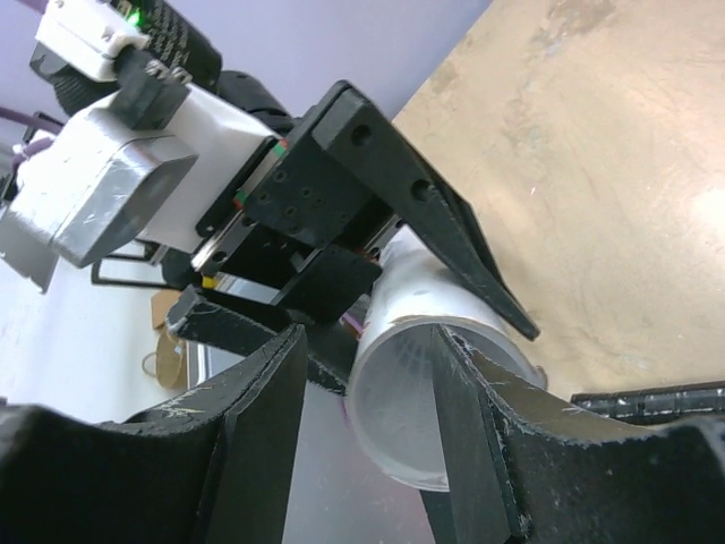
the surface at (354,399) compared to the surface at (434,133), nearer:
surface at (354,399)
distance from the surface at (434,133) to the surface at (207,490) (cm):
58.9
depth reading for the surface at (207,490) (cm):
6.1
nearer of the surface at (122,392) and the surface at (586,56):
surface at (586,56)
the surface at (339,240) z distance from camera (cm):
21.1
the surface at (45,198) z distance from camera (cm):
11.8
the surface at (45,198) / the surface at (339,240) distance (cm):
11.8
